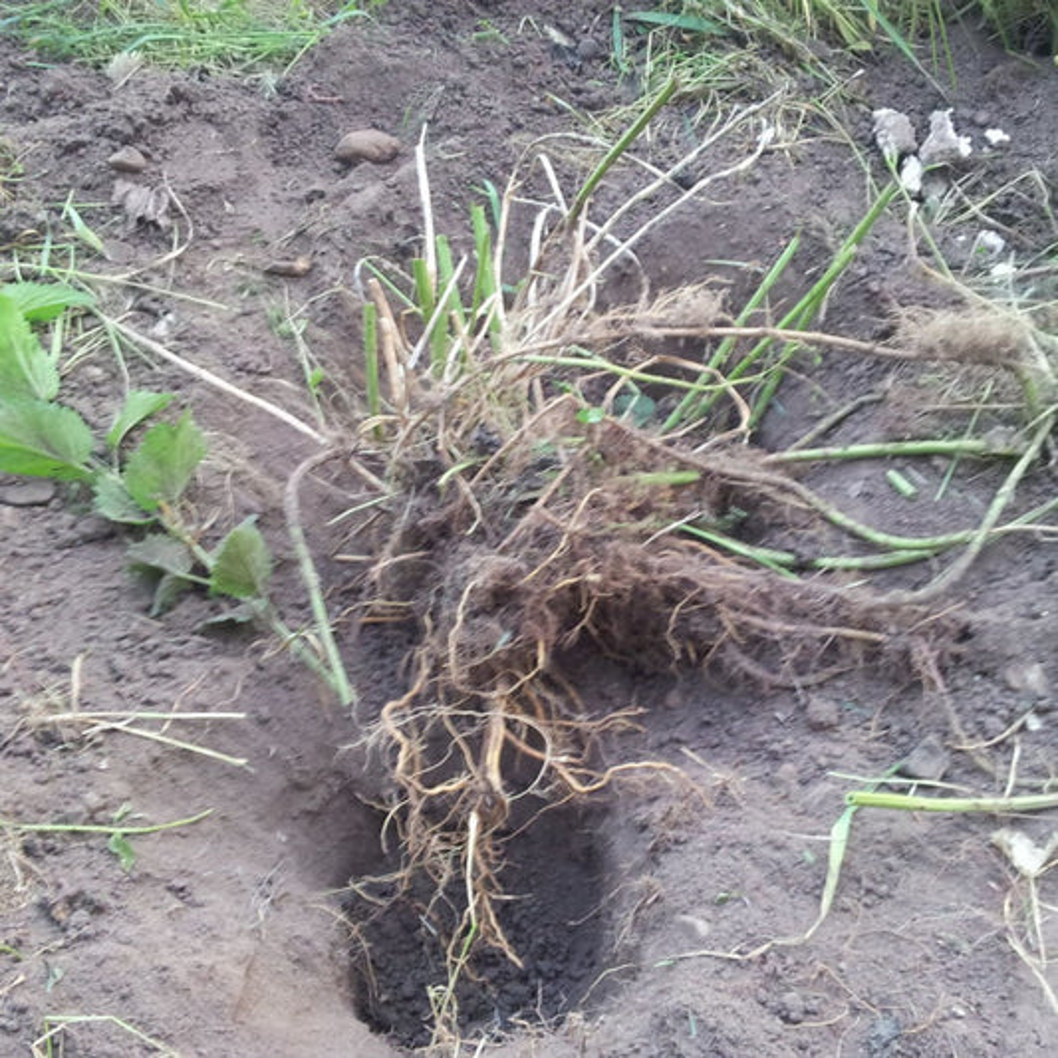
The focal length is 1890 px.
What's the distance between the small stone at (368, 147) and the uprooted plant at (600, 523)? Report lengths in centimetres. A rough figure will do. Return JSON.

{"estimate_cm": 41}

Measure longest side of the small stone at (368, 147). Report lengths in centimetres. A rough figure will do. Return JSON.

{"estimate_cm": 5}

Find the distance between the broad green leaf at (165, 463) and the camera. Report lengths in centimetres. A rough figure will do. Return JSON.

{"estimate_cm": 108}

